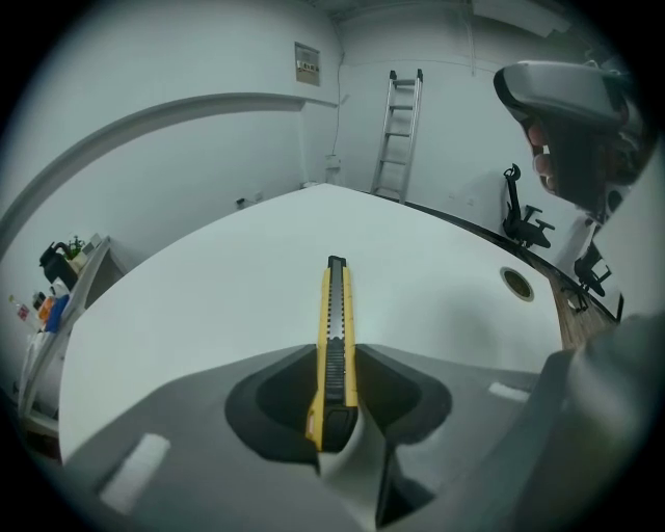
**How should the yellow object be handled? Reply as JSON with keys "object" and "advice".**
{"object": "yellow and black utility knife", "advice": "Hold it by the handle, keep the blade retracted when not cutting, and keep the tip pointed away from people."}

**How far would I have to move to get from the ladder at (400, 135) to the utility knife at (336, 323) in a straight line, in centimetres?**
About 228.6cm

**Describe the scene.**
A gripper holds a yellow and black utility knife over a large white table in a white-walled room. A ladder stands at the back, and a white stand on the left holds a black jug, a bottle and other small items. On the right, a hand grips a grey and black device, with dark furniture behind it.

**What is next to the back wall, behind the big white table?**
A metal ladder stands against the back wall, behind the table.

**What distance is the ladder at (400, 135) from the camera at, in centimetres?**
About 150.0cm

